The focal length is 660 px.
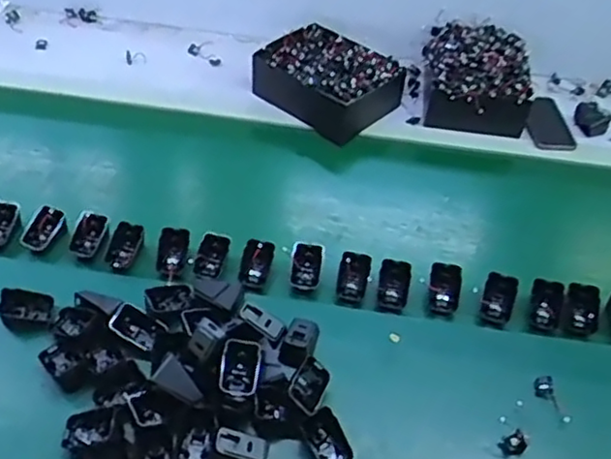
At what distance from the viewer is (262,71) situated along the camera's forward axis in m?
1.227

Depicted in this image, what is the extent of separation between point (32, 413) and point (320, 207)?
1.678ft

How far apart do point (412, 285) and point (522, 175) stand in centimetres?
32.8

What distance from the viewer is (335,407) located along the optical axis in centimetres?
83.1

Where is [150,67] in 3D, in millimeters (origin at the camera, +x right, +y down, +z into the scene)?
(-307, -322, 1302)

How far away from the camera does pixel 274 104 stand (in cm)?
123.5

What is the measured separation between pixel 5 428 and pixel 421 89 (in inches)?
36.26

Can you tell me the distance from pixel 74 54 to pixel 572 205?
0.987m

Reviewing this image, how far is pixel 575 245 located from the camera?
110.9 centimetres

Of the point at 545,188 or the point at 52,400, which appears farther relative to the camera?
the point at 545,188

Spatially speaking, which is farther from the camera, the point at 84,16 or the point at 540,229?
the point at 84,16

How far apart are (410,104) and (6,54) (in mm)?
810

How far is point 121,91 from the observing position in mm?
1242

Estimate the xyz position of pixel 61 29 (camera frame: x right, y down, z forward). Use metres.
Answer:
(-0.507, -0.415, 1.359)

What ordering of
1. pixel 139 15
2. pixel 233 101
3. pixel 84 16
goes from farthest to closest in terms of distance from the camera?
pixel 139 15 > pixel 84 16 > pixel 233 101

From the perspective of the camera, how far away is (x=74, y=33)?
136.3 centimetres

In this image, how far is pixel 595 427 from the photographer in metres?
0.824

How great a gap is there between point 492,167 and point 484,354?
0.388 m

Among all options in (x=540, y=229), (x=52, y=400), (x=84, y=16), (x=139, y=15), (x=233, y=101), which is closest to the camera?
(x=52, y=400)

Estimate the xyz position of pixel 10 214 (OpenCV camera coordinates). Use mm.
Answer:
(-444, -23, 985)

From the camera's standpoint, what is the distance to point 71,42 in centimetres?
133.6

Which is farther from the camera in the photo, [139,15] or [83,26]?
[139,15]

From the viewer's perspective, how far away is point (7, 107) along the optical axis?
50.83 inches
